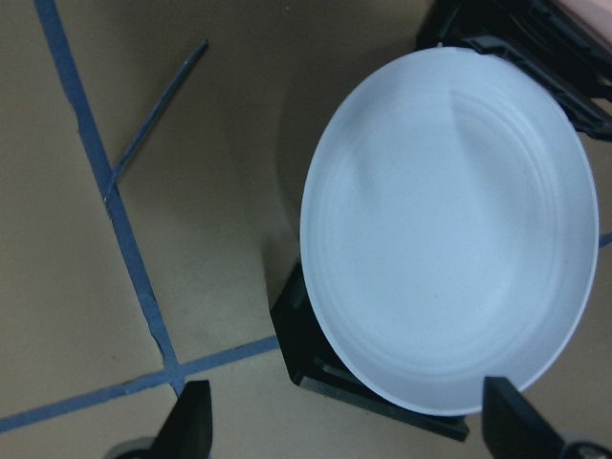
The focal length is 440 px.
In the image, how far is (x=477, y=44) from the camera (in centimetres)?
24.4

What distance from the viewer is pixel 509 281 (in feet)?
0.952

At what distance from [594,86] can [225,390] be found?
0.974 ft

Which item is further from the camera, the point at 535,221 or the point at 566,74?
the point at 535,221

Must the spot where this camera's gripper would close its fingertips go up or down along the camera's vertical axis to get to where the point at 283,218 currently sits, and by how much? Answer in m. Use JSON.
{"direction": "up", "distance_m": 0.065}

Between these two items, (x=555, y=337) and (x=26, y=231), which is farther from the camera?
(x=555, y=337)

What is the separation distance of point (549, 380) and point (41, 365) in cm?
36.4

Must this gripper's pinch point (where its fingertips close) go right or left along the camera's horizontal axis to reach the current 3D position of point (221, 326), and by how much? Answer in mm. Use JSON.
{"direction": "left", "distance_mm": 67}

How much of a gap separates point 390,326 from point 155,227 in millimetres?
152

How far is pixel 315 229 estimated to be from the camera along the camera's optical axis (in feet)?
0.818

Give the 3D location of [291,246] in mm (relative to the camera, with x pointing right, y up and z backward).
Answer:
(-11, -11, -266)

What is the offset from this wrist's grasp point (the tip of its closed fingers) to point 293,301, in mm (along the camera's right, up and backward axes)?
(-22, 14, -108)

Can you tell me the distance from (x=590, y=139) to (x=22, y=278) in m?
0.368

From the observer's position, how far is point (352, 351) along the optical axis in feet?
0.811

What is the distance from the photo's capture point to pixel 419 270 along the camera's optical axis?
0.903 ft

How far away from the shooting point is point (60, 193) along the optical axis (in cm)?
23.3

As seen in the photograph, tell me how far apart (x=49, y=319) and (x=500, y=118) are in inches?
11.10

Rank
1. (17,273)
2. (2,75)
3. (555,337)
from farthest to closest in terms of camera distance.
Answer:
(555,337) → (17,273) → (2,75)

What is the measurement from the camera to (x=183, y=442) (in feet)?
0.377

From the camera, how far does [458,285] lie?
28.5cm

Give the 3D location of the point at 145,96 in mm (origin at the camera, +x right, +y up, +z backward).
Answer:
(-86, 70, -232)

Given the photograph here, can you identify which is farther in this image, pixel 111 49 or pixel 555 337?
pixel 555 337

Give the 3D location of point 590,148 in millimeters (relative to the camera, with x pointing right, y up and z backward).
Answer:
(196, 56, -309)

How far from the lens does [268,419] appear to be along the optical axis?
0.299 metres

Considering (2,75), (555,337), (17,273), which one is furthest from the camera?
(555,337)

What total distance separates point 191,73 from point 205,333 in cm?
15.1

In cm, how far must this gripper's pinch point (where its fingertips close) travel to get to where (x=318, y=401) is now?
15.7
